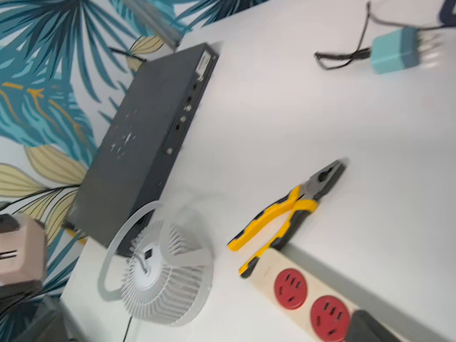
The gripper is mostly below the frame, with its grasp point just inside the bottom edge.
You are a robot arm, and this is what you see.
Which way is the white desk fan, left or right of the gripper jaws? left
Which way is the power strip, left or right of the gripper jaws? right
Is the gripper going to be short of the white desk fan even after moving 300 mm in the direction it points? no
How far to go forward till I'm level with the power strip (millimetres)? roughly 131 mm
